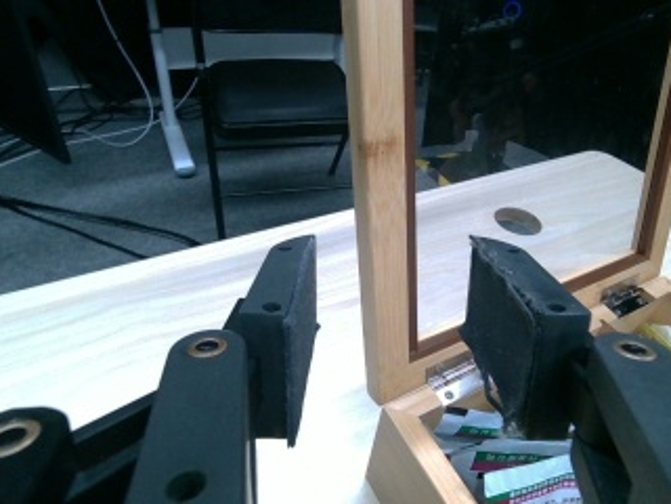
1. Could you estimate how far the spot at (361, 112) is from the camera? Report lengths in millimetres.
167 mm
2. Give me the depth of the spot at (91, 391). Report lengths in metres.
0.293 m
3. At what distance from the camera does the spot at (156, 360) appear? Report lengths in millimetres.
314 mm
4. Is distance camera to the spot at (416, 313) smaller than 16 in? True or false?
true
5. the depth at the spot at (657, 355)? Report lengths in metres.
0.065 m
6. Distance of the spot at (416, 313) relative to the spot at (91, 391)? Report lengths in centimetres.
21.7 cm
